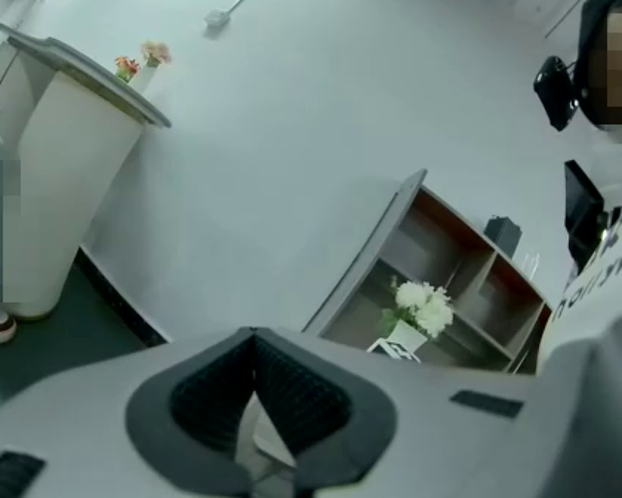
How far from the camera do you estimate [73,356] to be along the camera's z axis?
405 mm

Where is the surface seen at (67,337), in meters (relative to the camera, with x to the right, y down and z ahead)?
(-0.728, 0.318, 0.425)

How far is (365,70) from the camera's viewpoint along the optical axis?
0.675 meters

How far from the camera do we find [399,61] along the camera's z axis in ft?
2.229

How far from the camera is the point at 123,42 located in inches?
23.30

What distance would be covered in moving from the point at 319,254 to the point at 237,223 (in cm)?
27.6

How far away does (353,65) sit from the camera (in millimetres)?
672

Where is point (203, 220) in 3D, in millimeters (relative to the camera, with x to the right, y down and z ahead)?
(-352, -92, 673)

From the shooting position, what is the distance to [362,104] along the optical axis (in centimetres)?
68.1

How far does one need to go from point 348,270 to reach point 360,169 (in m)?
0.316

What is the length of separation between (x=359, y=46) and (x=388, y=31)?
17.4 cm

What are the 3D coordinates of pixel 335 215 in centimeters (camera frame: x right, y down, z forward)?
(7.7, -10.2, 69.5)

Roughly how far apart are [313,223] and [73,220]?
686 mm

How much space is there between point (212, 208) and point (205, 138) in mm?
259

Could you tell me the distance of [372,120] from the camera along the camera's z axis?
0.686 meters

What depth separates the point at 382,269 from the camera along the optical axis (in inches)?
24.90

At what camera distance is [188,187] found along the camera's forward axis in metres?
0.665

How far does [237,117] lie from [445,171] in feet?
2.408
